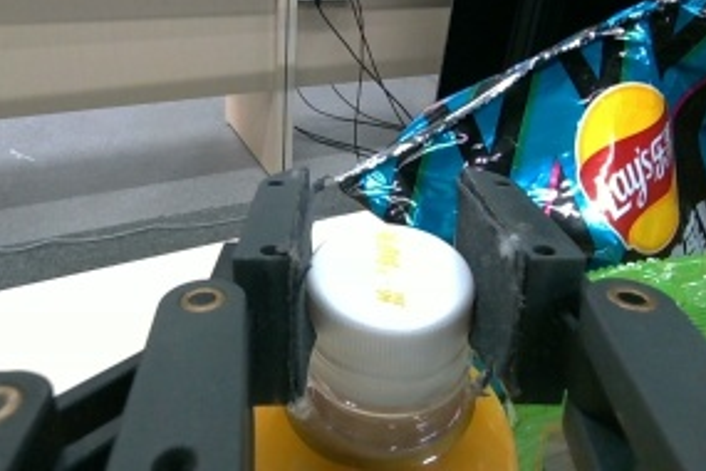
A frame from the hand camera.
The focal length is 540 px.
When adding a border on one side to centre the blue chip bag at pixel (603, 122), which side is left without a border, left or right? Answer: left
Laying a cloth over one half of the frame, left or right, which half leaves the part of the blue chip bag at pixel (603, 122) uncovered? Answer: left
